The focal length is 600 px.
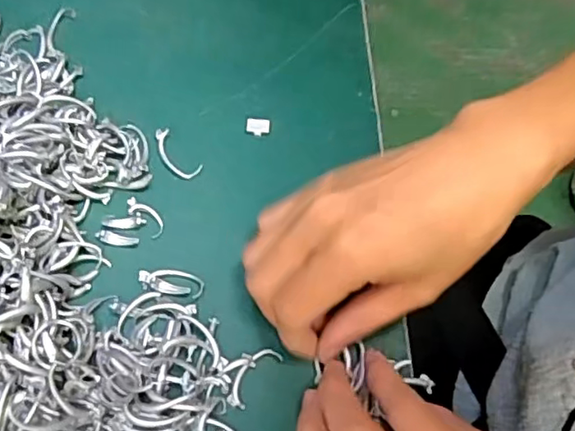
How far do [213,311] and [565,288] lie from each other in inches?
7.56

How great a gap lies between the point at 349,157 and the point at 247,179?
2.21 inches

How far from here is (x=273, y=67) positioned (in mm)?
348

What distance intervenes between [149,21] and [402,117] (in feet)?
3.017

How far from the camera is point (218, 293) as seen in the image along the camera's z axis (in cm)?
28.7

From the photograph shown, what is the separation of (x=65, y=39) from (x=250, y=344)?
20.2 centimetres

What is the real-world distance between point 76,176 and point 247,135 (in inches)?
3.62

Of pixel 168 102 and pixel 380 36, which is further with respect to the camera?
pixel 380 36

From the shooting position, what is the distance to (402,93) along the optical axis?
49.51 inches

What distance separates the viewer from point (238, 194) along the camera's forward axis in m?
0.310

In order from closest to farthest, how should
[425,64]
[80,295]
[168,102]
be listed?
1. [80,295]
2. [168,102]
3. [425,64]

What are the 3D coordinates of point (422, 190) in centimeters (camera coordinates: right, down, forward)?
(5.2, -0.9, 24.1)

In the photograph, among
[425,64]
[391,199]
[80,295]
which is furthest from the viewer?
[425,64]

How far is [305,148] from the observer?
32.7cm

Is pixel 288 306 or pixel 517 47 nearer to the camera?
pixel 288 306

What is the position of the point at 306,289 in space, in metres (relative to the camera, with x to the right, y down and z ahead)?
(0.007, 0.029, 0.239)

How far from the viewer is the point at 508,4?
4.577 ft

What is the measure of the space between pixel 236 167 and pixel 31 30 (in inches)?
5.69

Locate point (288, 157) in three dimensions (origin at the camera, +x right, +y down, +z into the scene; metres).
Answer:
(0.000, -0.031, 0.324)

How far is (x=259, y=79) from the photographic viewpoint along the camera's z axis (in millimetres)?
344

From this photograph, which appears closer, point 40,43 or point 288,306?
point 288,306

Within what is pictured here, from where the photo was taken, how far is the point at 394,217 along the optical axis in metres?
0.235

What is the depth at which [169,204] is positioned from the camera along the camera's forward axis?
11.97 inches
